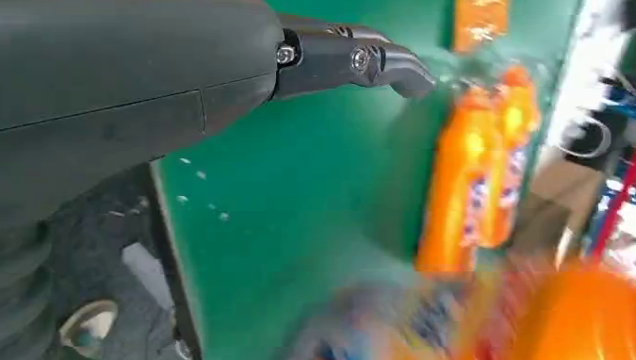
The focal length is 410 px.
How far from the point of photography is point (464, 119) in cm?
46.5

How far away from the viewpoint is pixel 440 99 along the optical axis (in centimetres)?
47.6

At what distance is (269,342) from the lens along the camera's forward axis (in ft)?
1.385

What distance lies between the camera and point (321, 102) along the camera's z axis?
1.128ft

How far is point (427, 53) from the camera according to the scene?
1.391 ft

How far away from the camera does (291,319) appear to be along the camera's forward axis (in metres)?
0.434

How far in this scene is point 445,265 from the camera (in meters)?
0.531
